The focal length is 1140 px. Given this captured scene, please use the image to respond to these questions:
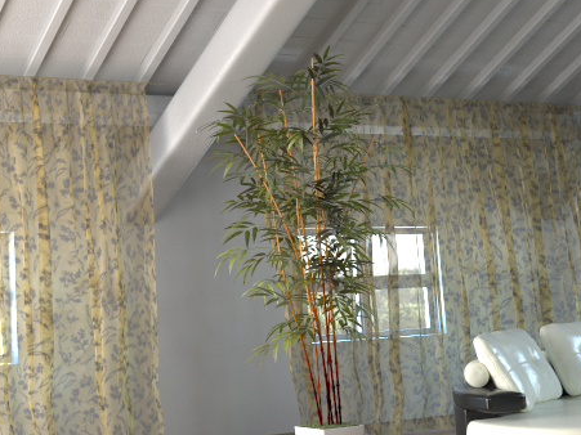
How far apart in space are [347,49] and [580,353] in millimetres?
2795

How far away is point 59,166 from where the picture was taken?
13016mm

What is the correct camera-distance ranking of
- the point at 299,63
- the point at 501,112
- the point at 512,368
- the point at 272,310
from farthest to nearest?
the point at 501,112 > the point at 272,310 > the point at 299,63 > the point at 512,368

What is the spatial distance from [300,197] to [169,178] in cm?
159

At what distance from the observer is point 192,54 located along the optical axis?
7959 millimetres

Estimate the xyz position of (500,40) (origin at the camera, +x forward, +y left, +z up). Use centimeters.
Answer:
(909, -163, 139)

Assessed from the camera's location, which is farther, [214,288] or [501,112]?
[501,112]

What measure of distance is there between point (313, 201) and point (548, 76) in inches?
136

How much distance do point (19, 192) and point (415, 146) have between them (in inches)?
187

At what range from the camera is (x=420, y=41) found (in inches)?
343

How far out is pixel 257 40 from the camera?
7.05 meters

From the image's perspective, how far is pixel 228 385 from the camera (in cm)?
896

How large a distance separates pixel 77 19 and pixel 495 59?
363cm

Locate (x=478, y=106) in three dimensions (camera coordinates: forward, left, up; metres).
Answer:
(13.76, -2.21, 1.33)

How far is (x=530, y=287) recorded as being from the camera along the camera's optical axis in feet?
46.2

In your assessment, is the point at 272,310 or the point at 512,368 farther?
the point at 272,310

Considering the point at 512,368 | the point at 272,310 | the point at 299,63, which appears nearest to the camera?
the point at 512,368

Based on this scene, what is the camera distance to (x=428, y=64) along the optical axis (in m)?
9.08

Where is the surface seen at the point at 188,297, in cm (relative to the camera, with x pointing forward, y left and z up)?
(884, 79, -62)

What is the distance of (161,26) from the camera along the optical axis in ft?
24.8

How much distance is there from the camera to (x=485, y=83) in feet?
31.1

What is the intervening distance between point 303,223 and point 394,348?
9.60 metres
